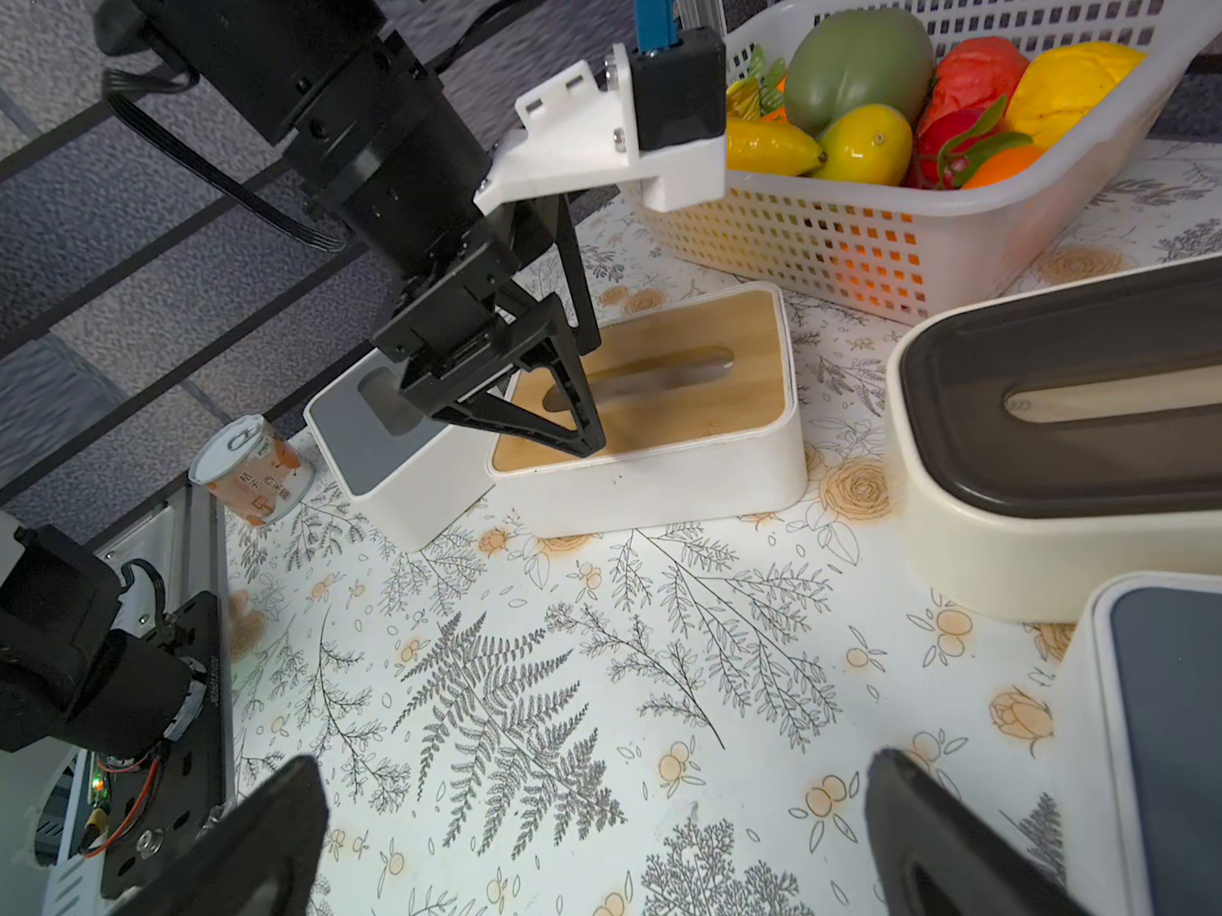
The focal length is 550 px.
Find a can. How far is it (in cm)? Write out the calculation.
Pixel: (247, 464)
Endpoints: (213, 435), (290, 510)
Apparent size = sqrt((290 - 213)^2 + (510 - 435)^2) = 107 px
Real size: about 9.6 cm
Depth = focal length * real size / apparent size = 550 * 9.6 / 107 = 49.3 cm
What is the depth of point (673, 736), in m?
0.25
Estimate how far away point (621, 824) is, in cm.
23.9
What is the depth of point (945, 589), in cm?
23.9
